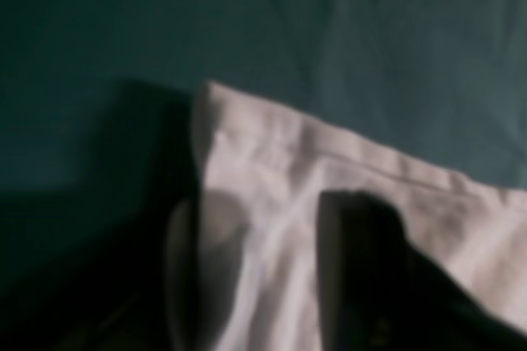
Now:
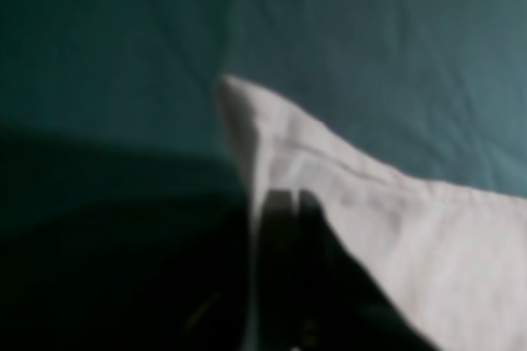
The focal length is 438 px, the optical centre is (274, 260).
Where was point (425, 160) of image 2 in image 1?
[513, 162]
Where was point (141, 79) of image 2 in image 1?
[242, 55]
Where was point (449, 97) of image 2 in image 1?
out of view
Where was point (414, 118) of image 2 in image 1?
[508, 117]
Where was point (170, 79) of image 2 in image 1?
[270, 57]
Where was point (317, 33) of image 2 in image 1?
[421, 18]
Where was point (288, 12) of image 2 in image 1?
out of view
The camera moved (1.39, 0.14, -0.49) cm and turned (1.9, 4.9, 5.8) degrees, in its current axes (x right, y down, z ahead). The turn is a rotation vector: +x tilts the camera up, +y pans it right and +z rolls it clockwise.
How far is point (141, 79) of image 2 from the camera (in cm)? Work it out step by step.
In image 1: (242, 55)
Lens distortion: small
Corrected for the turn = (242, 55) rotated by (-1.9, -4.9, -5.8) degrees = (185, 76)
Shift in x = 185 − 141 = 44 px
Pixels from centre = 185 − 274 = -89 px
Depth = (focal length × move right − pixels from centre × move ahead) / shift = (438 × 1.39 − (-89) × (-0.49)) / 44 = (608.82 − 43.61) / 44 = 565.21 / 44 = 12.8 cm
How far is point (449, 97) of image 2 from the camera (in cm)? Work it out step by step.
In image 1: out of view, so can't triangulate
Depth by eye ≈ 23.3 cm
